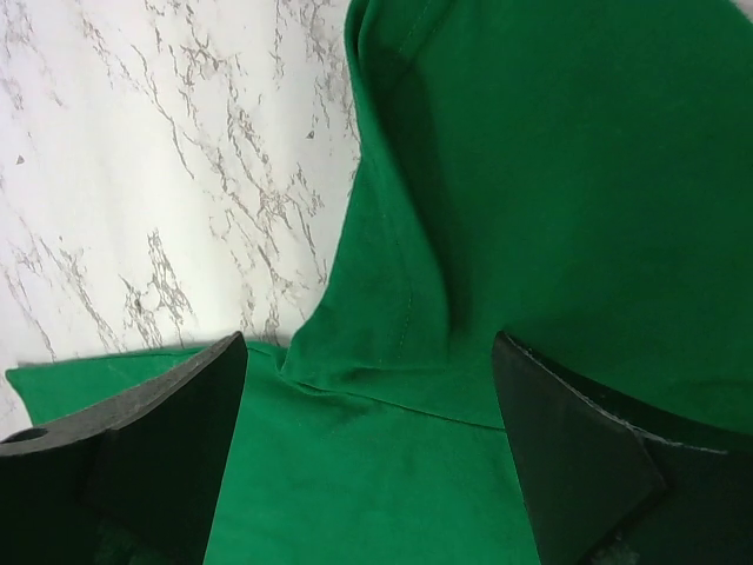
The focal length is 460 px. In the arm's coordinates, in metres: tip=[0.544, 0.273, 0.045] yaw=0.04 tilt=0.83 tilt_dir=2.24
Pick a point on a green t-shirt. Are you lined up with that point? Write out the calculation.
Green t-shirt: pixel (553, 188)
Where the gripper would land, going straight down: (399, 329)
Gap right in the image: about 0.050 m
Gap up in the image: about 0.051 m
Image right, in the arm's axes = (cos(yaw), sin(yaw)) = (cos(0.04), sin(0.04)) = (0.999, 0.040)
Image up, in the arm's axes = (-sin(yaw), cos(yaw)) = (-0.040, 0.999)
Move = gap right * image right + gap up * image up = 0.050 * (0.999, 0.040) + 0.051 * (-0.040, 0.999) = (0.048, 0.053) m
New position = tip + move = (0.544, 0.273) + (0.048, 0.053) = (0.592, 0.326) m
Distance to move = sqrt(0.048^2 + 0.053^2) = 0.072 m
Lined up (within 0.02 m)? 0.072 >= 0.02, so no
